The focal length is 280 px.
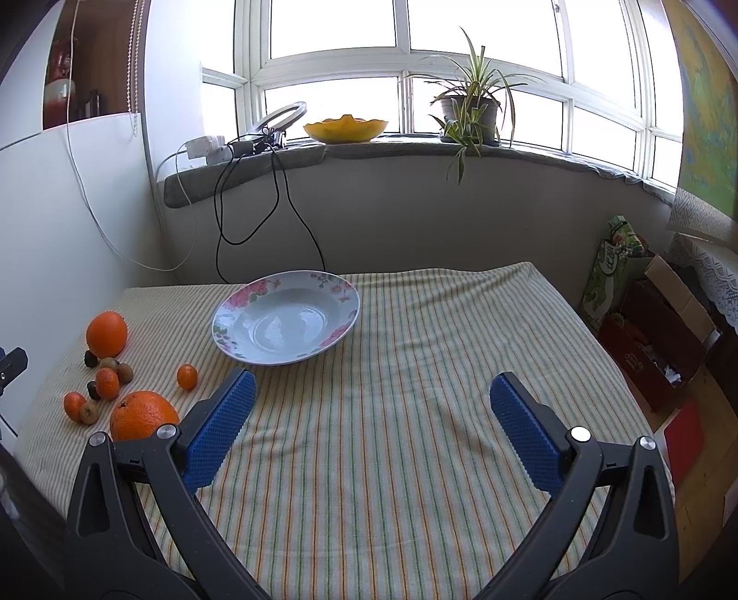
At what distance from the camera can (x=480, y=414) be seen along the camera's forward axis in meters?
0.217

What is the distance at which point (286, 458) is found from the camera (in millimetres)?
190

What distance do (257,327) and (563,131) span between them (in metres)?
1.643

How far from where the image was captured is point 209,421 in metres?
0.069

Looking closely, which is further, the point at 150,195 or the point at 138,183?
the point at 150,195

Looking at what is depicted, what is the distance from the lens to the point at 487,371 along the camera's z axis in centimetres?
26.0

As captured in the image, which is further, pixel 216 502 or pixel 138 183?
pixel 138 183

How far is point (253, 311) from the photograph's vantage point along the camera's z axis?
34.7 cm

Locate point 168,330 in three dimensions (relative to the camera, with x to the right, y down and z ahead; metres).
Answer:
(-0.293, 0.056, 0.332)

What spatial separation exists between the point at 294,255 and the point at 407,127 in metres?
0.912

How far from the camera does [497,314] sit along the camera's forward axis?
13.31 inches

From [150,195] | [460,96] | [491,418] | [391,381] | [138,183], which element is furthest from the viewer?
[150,195]

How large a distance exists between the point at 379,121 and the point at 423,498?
629 millimetres

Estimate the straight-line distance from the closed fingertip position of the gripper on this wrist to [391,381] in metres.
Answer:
0.142

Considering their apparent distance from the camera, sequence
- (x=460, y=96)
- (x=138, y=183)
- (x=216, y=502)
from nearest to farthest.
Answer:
(x=216, y=502) < (x=460, y=96) < (x=138, y=183)

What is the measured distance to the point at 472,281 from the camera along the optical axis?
395 mm

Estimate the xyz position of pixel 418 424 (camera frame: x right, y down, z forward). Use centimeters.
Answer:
(3.9, 11.0, 21.6)

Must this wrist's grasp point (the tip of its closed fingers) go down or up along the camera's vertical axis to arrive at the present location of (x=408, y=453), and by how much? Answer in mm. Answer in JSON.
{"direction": "down", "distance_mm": 88}

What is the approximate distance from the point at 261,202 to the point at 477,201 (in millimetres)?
464

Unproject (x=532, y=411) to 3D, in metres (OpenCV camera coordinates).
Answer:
(0.050, 0.037, 0.072)

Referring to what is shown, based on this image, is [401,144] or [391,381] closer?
[391,381]

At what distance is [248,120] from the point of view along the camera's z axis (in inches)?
41.57

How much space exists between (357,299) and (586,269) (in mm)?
724

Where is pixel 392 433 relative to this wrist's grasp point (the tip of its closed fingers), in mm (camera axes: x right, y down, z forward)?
(17, 79, 81)

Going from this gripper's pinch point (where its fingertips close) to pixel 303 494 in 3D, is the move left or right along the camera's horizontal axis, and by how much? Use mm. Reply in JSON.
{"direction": "left", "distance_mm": 50}

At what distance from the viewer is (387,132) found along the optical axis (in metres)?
1.170

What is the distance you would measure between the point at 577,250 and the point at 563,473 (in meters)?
0.781
